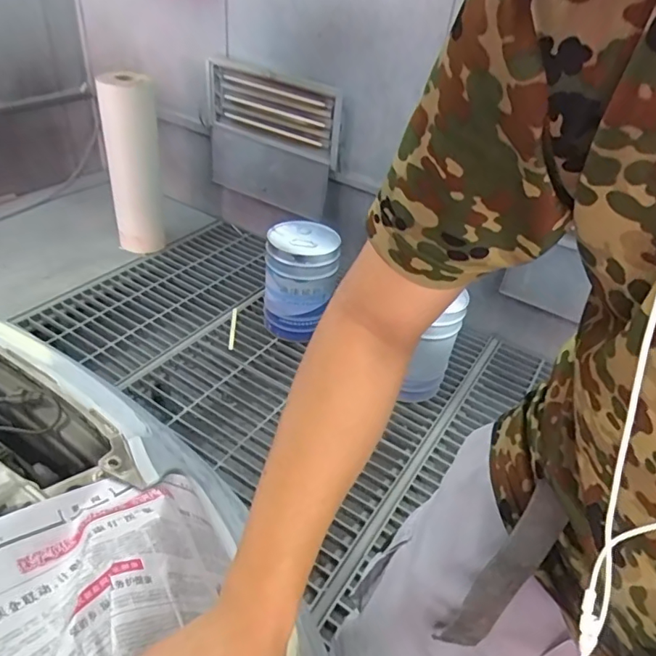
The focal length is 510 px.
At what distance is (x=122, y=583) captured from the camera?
0.442m

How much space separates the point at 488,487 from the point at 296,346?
1.438m

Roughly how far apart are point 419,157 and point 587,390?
17.1cm

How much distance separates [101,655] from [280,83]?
2153 mm

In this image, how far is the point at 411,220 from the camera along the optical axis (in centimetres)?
32.8

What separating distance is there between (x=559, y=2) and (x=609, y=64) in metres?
0.033

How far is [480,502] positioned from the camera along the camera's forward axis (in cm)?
50.6

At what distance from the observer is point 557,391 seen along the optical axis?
0.428m

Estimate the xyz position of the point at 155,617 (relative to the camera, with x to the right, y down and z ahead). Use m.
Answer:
(-0.145, 0.244, 0.432)

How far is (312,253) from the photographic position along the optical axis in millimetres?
1780

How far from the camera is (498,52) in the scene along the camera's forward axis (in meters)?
0.241

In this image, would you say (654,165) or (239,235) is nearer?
(654,165)

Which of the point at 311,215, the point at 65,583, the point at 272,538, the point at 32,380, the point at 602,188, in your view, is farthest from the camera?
the point at 311,215

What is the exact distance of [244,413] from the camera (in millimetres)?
1861

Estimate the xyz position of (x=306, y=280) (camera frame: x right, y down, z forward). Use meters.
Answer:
(-0.073, -0.162, 1.749)

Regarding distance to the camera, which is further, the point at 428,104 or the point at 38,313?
the point at 38,313

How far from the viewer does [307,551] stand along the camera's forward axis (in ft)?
1.207

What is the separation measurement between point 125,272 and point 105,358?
527 mm

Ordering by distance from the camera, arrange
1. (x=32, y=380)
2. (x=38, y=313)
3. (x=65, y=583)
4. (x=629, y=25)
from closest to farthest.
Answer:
1. (x=629, y=25)
2. (x=65, y=583)
3. (x=32, y=380)
4. (x=38, y=313)

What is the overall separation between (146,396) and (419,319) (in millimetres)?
1484

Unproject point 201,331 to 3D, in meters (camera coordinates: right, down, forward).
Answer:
(-0.470, 0.012, 1.906)

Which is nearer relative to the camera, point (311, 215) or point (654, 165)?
point (654, 165)

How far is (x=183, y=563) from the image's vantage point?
510 millimetres
